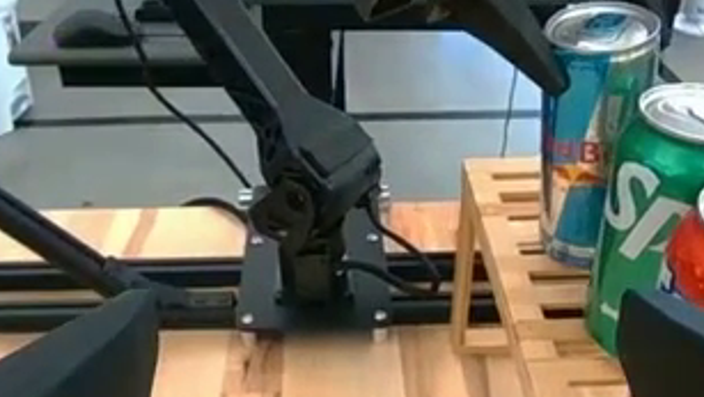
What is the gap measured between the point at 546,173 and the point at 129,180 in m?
2.128

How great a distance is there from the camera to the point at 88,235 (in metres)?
0.724

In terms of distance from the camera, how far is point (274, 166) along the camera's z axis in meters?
0.548

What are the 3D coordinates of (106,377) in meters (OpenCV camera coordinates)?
(-0.029, 0.021, 0.086)

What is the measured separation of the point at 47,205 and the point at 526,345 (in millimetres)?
2119

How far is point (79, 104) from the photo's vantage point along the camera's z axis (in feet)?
9.233

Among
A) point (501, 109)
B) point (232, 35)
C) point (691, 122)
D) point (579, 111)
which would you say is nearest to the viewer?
point (691, 122)

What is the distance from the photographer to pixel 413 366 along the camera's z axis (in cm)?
57.8

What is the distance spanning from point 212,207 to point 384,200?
0.580ft

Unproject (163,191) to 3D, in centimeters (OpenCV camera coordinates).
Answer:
(-58.5, -2.1, 228.5)

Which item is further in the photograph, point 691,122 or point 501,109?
point 501,109

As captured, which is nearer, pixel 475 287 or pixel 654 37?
pixel 654 37

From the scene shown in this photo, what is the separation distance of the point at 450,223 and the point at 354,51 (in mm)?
2550

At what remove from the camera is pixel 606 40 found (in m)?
0.342

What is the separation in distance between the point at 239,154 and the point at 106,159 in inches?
17.86

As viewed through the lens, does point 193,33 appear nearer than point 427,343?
Yes

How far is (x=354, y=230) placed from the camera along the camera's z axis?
0.674 m

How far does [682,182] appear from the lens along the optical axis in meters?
0.289

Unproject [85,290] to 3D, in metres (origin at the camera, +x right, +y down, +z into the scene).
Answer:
(-0.232, 0.080, 0.638)

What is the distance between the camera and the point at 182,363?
581 millimetres

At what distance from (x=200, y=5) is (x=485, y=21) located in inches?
9.49

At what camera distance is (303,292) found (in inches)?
23.73

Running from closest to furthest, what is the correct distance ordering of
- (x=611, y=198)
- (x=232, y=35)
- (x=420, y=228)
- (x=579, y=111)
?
(x=611, y=198) < (x=579, y=111) < (x=232, y=35) < (x=420, y=228)
